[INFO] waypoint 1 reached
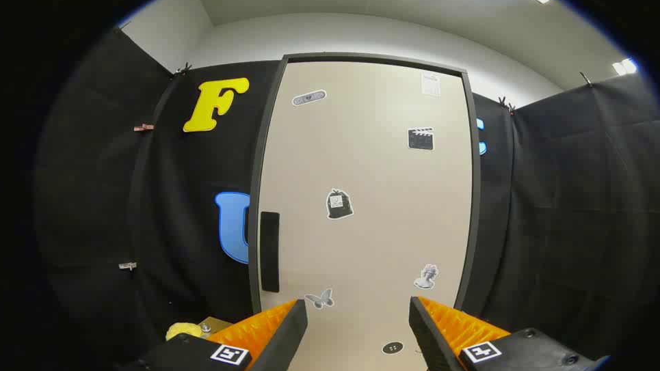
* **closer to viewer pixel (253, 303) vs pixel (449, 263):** pixel (449, 263)
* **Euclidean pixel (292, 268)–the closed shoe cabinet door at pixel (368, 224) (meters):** 0.156
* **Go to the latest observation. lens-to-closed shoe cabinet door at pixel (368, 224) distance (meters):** 0.337
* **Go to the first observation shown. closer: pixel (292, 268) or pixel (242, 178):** pixel (292, 268)
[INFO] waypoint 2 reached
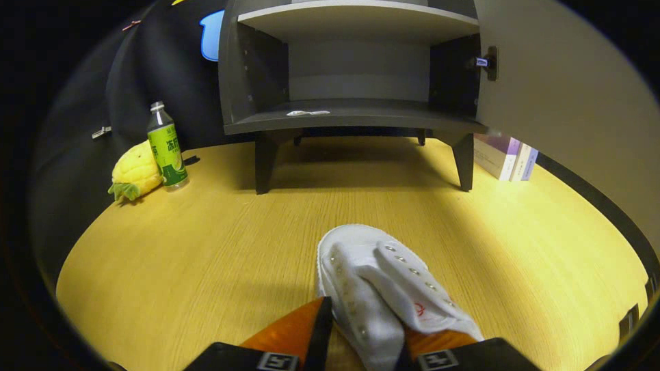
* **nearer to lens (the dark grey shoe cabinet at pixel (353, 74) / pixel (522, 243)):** pixel (522, 243)
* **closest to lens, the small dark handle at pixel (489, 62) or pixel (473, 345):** pixel (473, 345)
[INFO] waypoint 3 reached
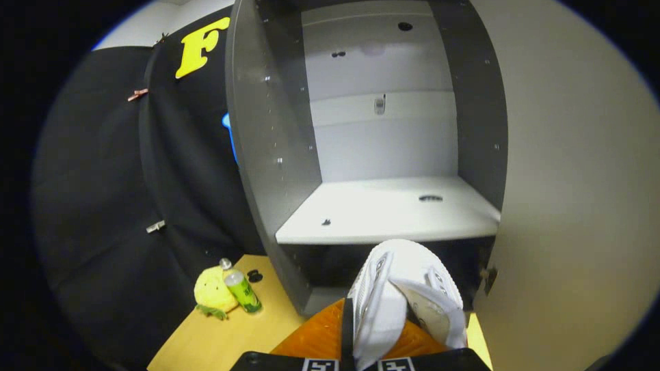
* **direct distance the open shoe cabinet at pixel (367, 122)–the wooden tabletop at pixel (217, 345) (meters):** 0.761
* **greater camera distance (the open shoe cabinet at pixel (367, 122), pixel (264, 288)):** pixel (264, 288)
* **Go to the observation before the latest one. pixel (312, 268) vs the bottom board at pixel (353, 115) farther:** bottom board at pixel (353, 115)
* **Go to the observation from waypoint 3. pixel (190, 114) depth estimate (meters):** 0.683
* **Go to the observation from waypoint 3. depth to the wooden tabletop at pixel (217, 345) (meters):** 0.384
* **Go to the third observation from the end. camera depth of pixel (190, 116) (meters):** 0.800
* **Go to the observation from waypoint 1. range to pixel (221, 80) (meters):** 0.820
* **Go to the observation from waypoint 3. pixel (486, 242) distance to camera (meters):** 0.297
